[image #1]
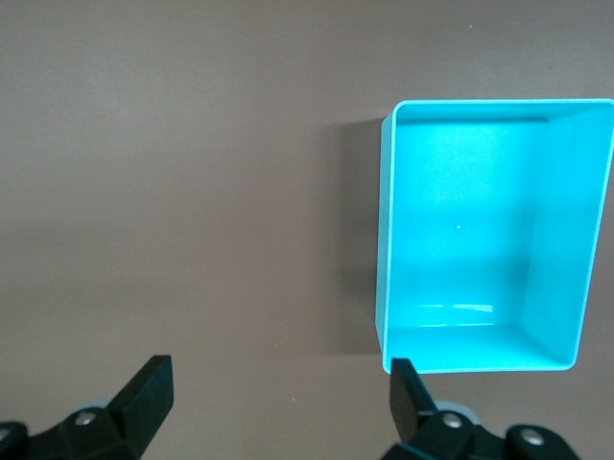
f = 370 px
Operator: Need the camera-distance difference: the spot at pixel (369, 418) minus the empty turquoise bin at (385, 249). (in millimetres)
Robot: About 162 millimeters
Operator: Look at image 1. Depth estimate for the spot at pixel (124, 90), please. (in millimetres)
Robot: About 470 millimeters
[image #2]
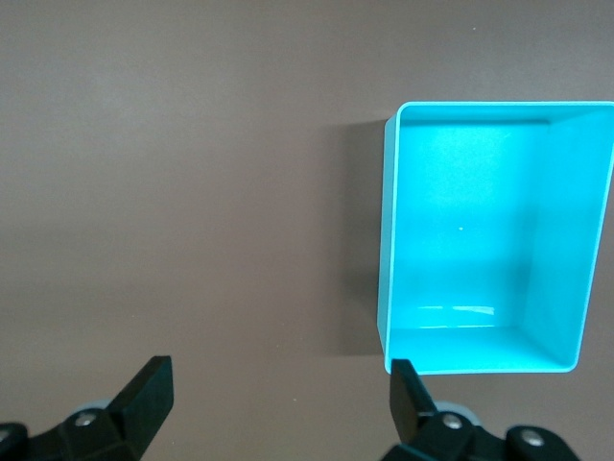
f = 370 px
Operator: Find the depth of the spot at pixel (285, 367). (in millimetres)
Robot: About 565 millimeters
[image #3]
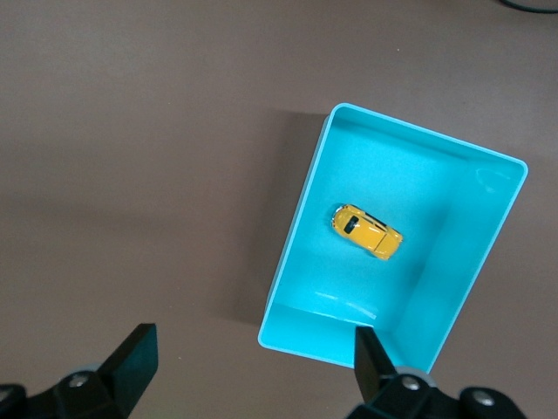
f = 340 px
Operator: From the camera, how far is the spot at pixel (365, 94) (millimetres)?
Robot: About 460 millimeters
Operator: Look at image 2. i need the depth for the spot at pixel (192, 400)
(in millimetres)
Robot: About 576 millimeters
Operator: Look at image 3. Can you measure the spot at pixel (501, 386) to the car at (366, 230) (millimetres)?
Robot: About 412 millimeters
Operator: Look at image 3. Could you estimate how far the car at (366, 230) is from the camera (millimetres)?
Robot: About 471 millimeters
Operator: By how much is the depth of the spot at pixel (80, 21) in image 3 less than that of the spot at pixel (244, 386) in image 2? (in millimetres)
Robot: 142 millimeters
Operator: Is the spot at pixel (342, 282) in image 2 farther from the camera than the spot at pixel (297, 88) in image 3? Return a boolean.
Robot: True
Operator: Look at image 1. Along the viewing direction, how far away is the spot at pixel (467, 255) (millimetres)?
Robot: About 526 millimeters
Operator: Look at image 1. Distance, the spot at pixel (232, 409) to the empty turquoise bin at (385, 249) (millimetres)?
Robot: About 368 millimeters
